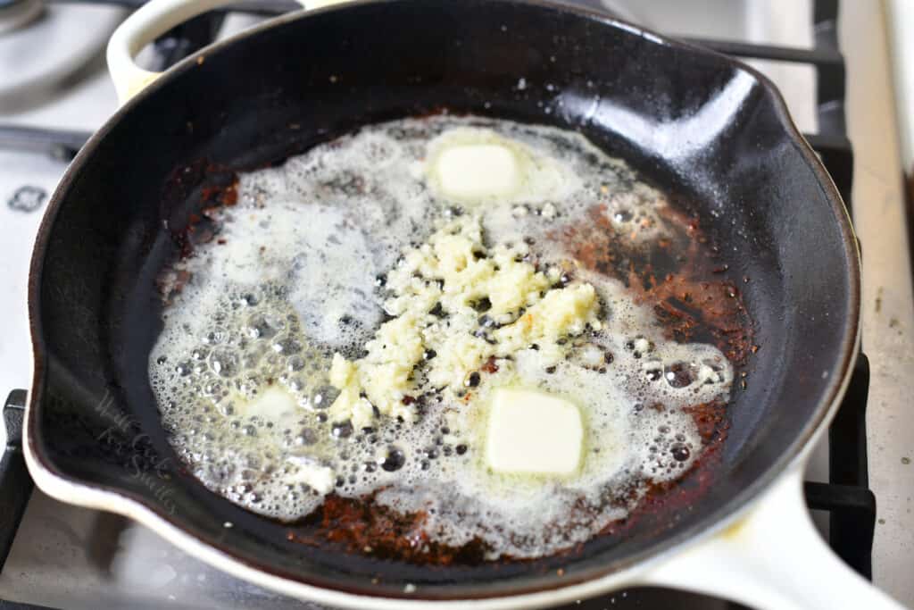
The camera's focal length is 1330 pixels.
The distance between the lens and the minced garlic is eighteen inches.
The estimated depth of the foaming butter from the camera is seventeen inches.
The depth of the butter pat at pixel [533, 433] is sixteen inches.
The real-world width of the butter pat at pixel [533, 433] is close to one inch.
